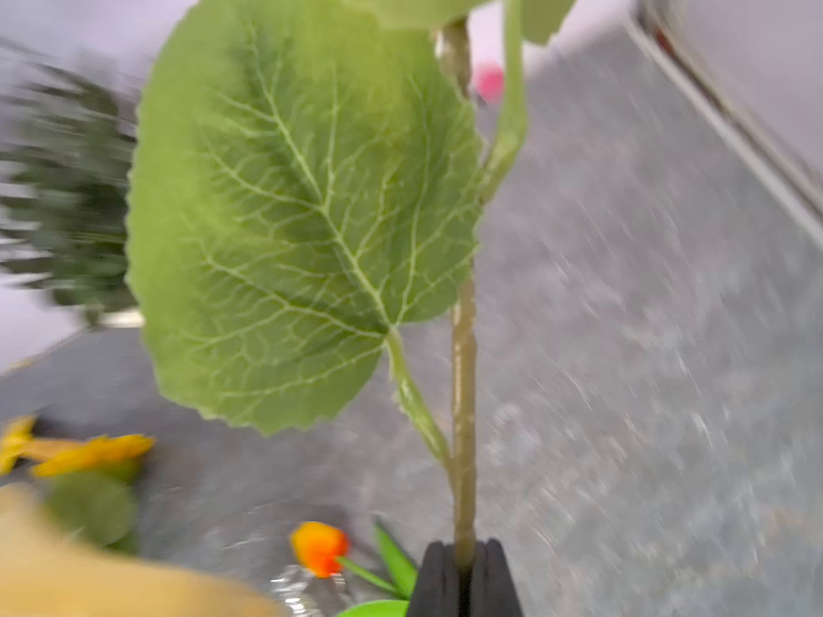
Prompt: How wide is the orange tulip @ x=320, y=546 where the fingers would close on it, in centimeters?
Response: About 4.2 cm.

